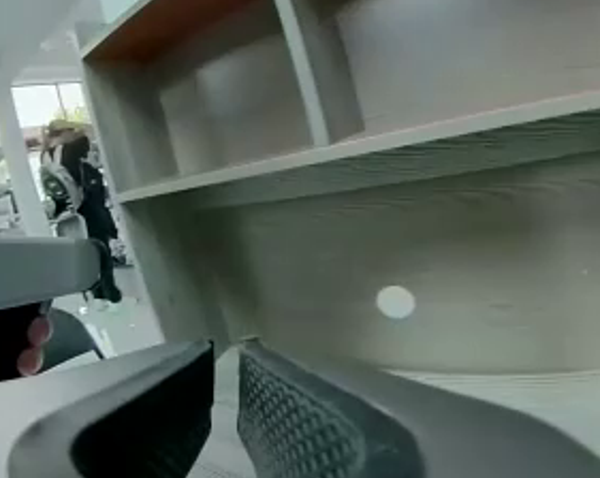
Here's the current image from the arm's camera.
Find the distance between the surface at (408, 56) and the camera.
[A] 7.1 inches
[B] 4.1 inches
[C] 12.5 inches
[C] 12.5 inches
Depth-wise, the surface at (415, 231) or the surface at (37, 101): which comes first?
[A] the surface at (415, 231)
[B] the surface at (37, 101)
[A] the surface at (415, 231)
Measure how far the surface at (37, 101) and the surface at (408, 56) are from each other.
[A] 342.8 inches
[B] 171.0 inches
[B] 171.0 inches
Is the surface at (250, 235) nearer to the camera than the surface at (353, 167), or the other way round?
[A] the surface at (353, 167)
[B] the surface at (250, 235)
[A] the surface at (353, 167)
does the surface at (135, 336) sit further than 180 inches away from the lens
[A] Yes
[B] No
[B] No
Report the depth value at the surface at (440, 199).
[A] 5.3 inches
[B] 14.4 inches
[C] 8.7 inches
[B] 14.4 inches
